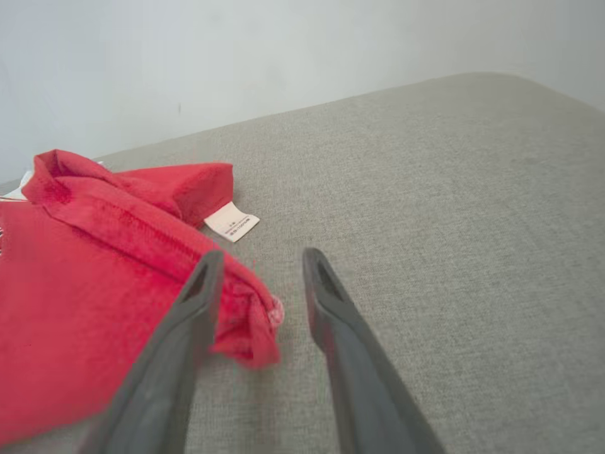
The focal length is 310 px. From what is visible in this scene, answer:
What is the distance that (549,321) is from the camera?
0.138m

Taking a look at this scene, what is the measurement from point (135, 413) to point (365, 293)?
124mm

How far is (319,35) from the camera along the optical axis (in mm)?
499

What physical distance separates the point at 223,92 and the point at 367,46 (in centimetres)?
24.4

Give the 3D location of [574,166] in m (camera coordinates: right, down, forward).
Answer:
(0.179, -0.040, 0.216)

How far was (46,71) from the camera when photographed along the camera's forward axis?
0.483 meters

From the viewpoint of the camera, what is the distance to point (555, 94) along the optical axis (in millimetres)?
322

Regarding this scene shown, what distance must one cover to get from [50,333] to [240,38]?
498 millimetres

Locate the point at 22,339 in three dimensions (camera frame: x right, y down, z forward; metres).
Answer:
(-0.137, 0.055, 0.131)

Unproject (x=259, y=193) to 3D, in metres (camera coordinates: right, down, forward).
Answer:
(-0.033, -0.026, 0.238)

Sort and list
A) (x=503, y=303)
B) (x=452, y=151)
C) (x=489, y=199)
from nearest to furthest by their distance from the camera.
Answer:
(x=503, y=303), (x=489, y=199), (x=452, y=151)

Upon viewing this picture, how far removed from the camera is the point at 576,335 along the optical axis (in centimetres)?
13.2

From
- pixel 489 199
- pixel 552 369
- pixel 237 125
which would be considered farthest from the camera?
pixel 237 125

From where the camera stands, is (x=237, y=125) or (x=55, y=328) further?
(x=237, y=125)

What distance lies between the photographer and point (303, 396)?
0.421 ft

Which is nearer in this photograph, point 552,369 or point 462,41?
point 552,369

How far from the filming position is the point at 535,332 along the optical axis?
13.5 cm

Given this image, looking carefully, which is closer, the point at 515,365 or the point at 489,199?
the point at 515,365

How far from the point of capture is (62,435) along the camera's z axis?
0.410 feet

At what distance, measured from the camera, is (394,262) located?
0.172m

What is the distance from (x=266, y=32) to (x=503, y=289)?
496 mm

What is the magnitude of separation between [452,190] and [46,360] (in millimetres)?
248

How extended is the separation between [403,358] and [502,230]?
3.83 inches
